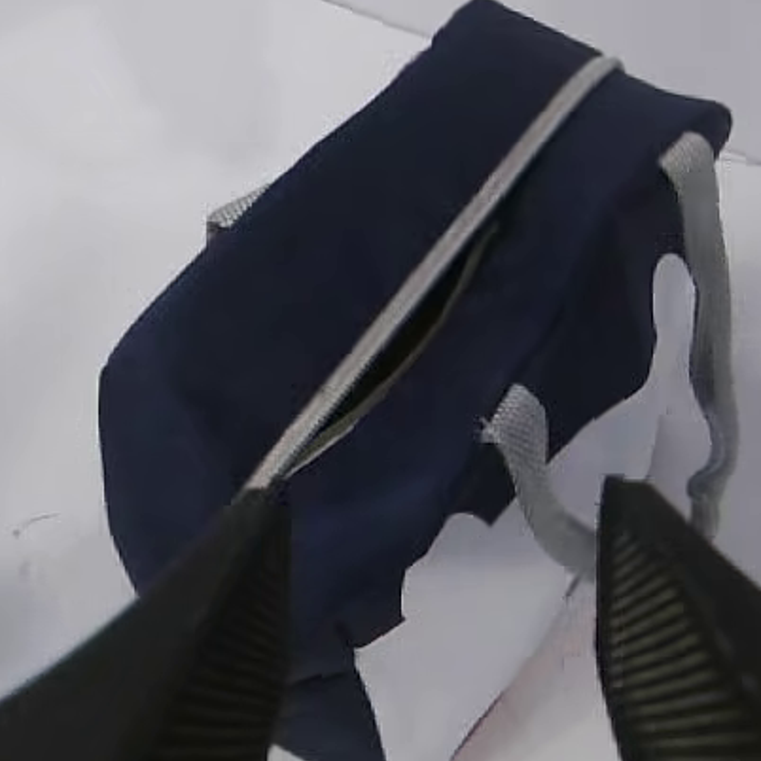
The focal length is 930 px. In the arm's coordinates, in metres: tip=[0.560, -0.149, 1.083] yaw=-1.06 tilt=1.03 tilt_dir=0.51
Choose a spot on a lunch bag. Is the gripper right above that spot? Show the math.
Lunch bag: pixel (404, 271)
Where the gripper would land: below the image
Gap right in the image ≈ -0.006 m
Gap up in the image ≈ 0.100 m
Image right, in the arm's axes = (cos(yaw), sin(yaw)) = (cos(-1.06), sin(-1.06)) = (0.489, -0.872)
Image up, in the arm's axes = (-sin(yaw), cos(yaw)) = (0.872, 0.489)
Move = gap right × image right + gap up × image up = -0.006 × (0.489, -0.872) + 0.100 × (0.872, 0.489) = (0.084, 0.054) m
Target = tip + move = (0.560, -0.149) + (0.084, 0.054) = (0.644, -0.095) m
Distance to move = √(0.084² + 0.054²) = 0.100 m
Lined up (within 0.02 m)? 0.100 ≥ 0.02, so no
